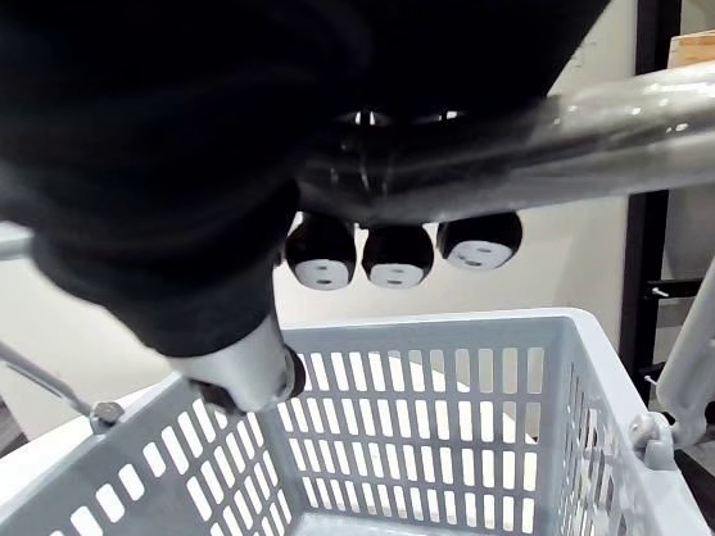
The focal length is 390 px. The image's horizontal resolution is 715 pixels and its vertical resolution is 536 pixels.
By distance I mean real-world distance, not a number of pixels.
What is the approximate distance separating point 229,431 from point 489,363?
0.195m

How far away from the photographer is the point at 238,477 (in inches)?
10.77

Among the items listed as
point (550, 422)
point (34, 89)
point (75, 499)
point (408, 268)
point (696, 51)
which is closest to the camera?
point (34, 89)

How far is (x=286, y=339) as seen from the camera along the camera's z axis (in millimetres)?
271

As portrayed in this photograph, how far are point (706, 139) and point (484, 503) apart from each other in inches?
11.51

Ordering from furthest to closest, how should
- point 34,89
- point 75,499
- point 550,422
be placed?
point 550,422, point 75,499, point 34,89

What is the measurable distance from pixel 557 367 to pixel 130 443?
0.830 feet

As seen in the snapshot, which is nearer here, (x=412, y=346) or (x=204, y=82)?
(x=204, y=82)

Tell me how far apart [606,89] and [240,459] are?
327 mm

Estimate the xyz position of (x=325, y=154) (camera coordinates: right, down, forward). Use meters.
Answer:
(-0.007, -0.023, 0.079)

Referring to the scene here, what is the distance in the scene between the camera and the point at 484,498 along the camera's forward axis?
0.279 metres

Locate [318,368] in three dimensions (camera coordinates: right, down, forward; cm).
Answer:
(-2.8, 7.4, 27.7)

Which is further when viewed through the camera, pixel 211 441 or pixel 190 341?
pixel 211 441

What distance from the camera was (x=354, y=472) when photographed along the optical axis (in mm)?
301

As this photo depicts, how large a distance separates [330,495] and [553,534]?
0.547ft

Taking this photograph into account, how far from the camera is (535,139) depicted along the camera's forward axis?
7.2cm

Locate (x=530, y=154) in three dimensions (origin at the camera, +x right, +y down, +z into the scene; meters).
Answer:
(0.031, -0.020, 0.073)

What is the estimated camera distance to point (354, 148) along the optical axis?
0.079 metres

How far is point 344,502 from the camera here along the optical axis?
312mm

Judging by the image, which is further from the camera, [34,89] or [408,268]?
[408,268]

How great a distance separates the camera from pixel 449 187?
78mm

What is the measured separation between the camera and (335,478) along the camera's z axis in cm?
30.8
